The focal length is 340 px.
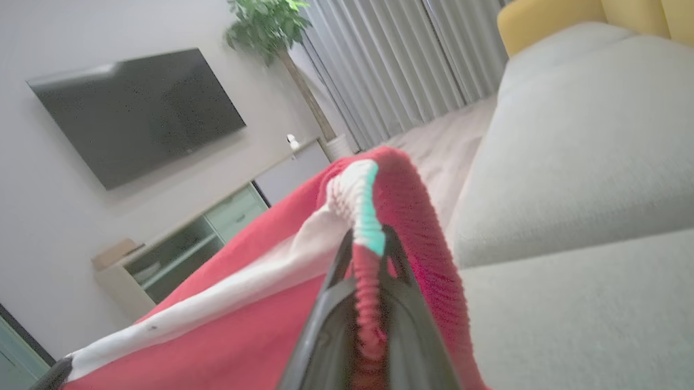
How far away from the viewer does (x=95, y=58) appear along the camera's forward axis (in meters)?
2.218

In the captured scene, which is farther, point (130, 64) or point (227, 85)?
point (227, 85)

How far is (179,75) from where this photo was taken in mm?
2572

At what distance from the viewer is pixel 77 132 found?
197.5 centimetres

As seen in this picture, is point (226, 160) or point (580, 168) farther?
point (226, 160)

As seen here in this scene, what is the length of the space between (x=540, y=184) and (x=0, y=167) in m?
2.395

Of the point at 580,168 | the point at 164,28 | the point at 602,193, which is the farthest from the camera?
the point at 164,28

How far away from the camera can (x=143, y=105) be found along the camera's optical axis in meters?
2.308

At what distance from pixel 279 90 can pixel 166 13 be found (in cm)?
108.7

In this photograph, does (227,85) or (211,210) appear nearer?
(211,210)

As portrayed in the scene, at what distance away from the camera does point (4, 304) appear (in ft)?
5.226

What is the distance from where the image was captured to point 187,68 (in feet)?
8.709

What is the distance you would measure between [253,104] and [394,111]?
1.610 metres

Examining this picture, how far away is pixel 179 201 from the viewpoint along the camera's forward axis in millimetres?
2371

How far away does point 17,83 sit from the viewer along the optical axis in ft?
6.148

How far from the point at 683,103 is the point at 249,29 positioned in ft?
11.049

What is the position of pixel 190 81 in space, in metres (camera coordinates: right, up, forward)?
(-1.181, 0.862, 2.637)

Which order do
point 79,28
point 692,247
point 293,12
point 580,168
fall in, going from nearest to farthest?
point 692,247, point 580,168, point 79,28, point 293,12

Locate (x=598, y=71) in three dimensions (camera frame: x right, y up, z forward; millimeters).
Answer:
(693, 344, 881)

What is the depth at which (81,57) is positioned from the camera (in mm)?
2159

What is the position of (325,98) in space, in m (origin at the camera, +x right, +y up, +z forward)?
(-0.248, 1.133, 4.001)

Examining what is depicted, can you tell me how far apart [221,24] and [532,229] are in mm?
3360

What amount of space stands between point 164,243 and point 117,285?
31.1cm
